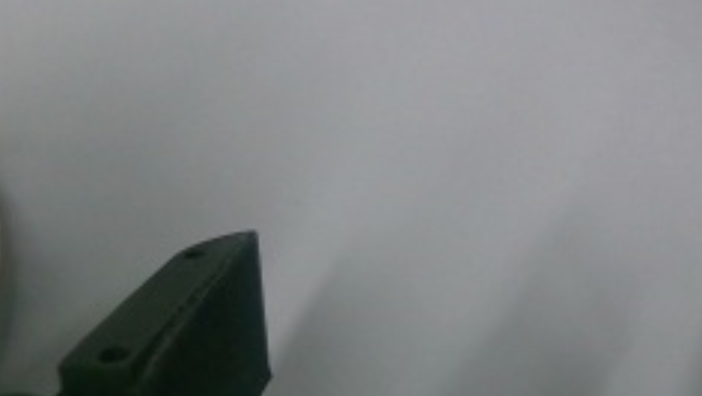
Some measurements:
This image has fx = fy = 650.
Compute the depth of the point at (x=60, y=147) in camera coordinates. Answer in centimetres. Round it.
14 cm

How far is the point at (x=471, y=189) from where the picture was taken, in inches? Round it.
5 in

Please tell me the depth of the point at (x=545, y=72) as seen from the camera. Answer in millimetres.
147 mm

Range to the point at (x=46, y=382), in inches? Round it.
5 in

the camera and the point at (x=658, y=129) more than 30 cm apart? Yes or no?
no

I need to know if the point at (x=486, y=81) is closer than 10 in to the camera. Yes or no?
yes

